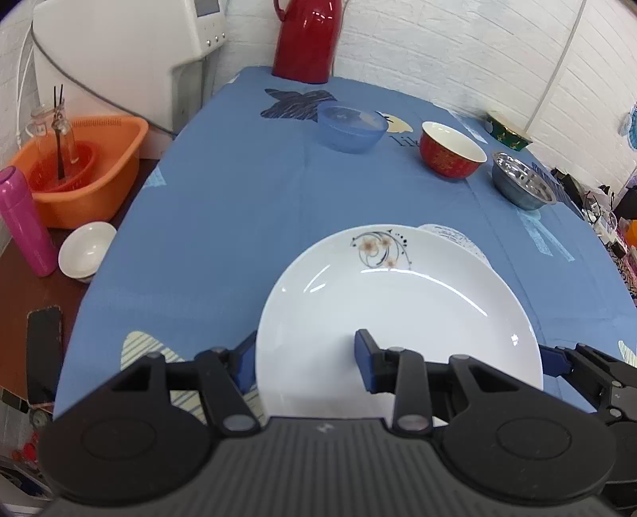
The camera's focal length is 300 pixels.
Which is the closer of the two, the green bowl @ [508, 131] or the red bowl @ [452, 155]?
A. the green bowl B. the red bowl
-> B
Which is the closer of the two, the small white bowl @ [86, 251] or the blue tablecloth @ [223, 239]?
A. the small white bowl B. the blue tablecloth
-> B
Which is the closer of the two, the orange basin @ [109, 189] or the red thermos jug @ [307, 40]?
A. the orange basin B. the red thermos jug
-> A
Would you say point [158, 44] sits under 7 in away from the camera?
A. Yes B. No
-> B
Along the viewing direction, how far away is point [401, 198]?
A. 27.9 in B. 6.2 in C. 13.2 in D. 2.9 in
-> C
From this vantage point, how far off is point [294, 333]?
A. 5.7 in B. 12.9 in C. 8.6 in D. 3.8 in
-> A
